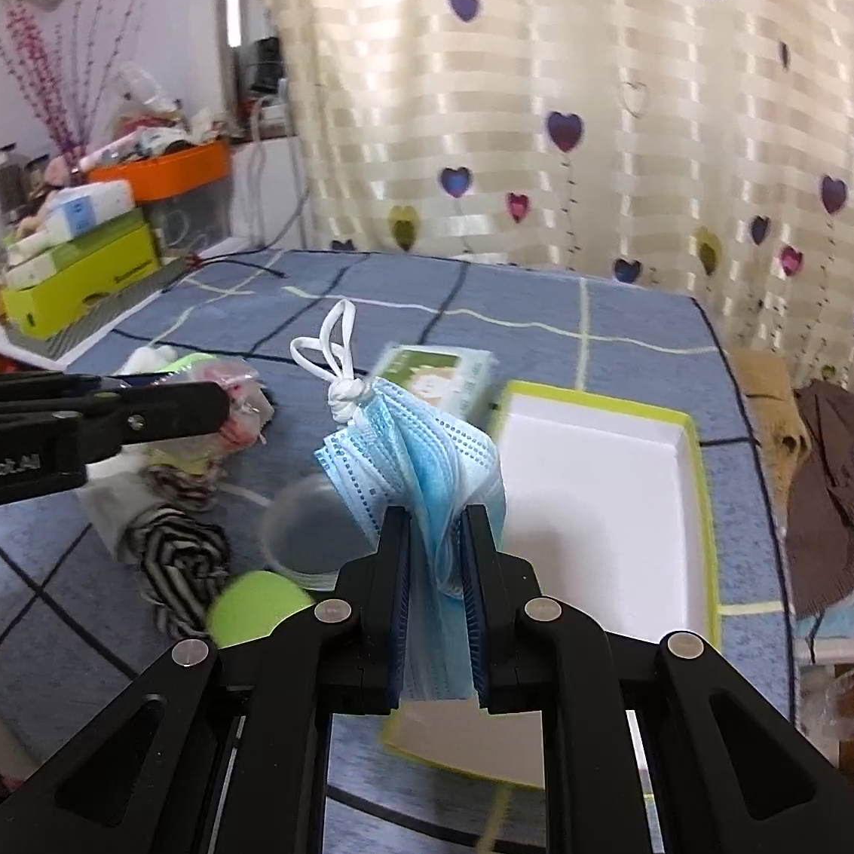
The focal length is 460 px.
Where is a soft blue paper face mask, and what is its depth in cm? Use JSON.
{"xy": [399, 451], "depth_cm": 12.5}
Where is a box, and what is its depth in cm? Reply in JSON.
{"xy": [39, 310], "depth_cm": 50.3}
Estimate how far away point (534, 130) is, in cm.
59.8
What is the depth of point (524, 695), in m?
0.062
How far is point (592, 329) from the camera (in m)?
0.505
